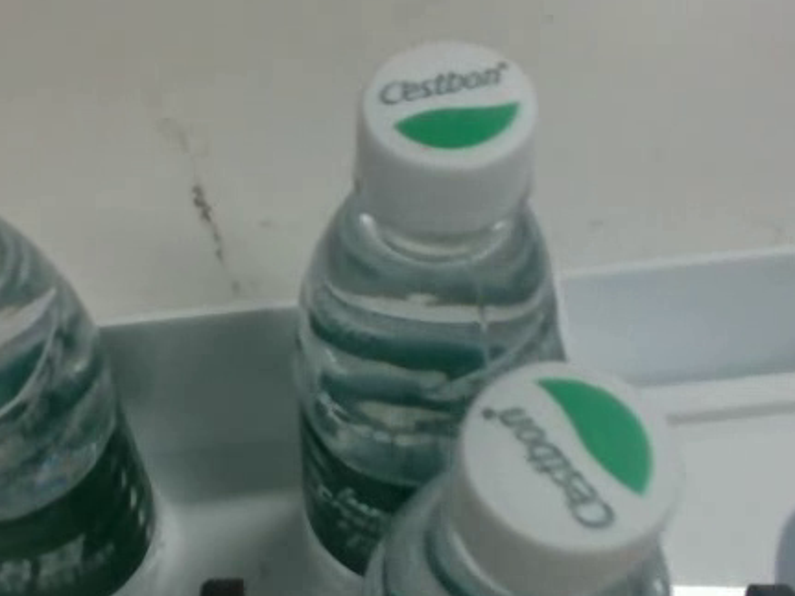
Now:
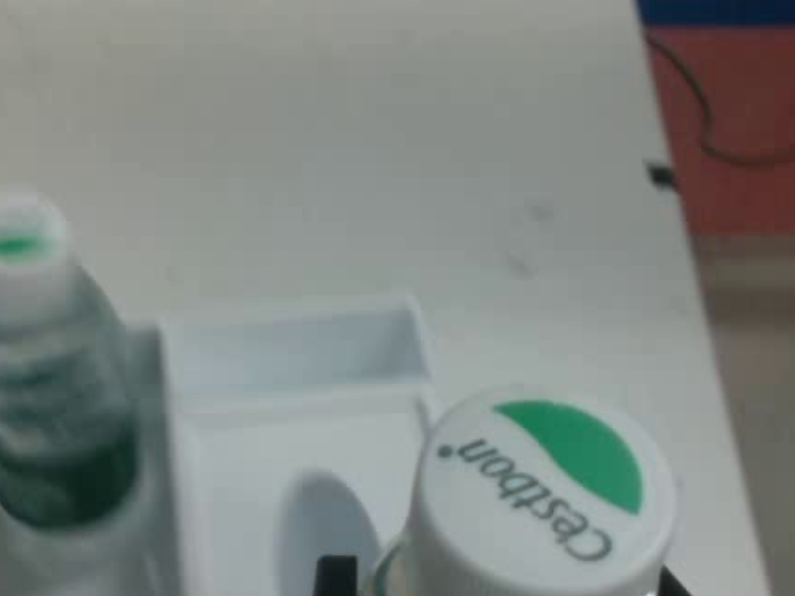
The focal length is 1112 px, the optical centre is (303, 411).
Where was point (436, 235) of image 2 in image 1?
out of view
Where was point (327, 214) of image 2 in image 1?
[694, 144]
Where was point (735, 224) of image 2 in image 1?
out of view
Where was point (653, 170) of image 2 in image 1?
out of view
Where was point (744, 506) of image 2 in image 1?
out of view
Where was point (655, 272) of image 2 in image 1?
out of view
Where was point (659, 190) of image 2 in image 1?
out of view
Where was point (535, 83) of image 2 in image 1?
out of view
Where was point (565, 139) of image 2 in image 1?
out of view
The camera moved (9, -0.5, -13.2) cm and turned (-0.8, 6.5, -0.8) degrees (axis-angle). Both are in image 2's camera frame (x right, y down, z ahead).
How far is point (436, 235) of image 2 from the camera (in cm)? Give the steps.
In image 1: out of view, so can't triangulate
Depth by eye ≈ 57.5 cm
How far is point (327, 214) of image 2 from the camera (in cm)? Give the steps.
In image 1: (694, 144)
Lens distortion: small
Without the rotation = (694, 144) rotated by (0.8, -6.5, 0.8) degrees = (562, 141)
Shift in x = 562 − 327 = 235 px
Pixels from centre = 562 − 303 = 259 px
Depth = (focal length × move right − pixels from centre × move ahead) / shift = (1112 × 9 − 259 × (-13.2)) / 235 = (10008 − (-3418.8)) / 235 = 13426.8 / 235 = 57.1 cm
